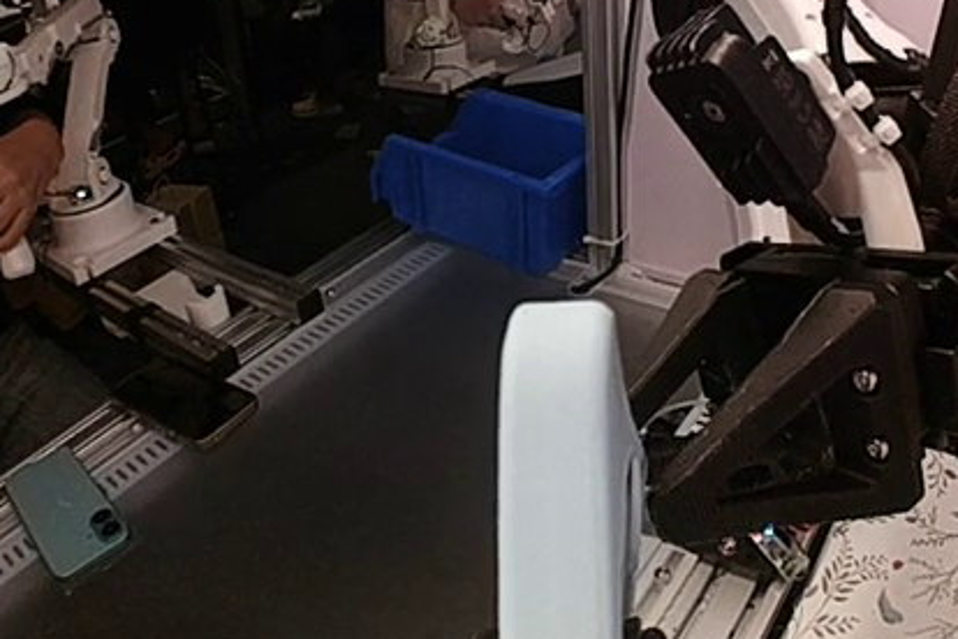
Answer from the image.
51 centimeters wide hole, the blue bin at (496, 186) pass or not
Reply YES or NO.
YES
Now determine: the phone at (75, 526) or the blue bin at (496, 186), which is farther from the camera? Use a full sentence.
Of the phone at (75, 526) and the blue bin at (496, 186), the one with the larger depth is the blue bin.
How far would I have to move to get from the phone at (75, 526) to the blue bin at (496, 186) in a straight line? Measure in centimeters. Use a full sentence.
From the phone at (75, 526) to the blue bin at (496, 186) it is 49.0 centimeters.
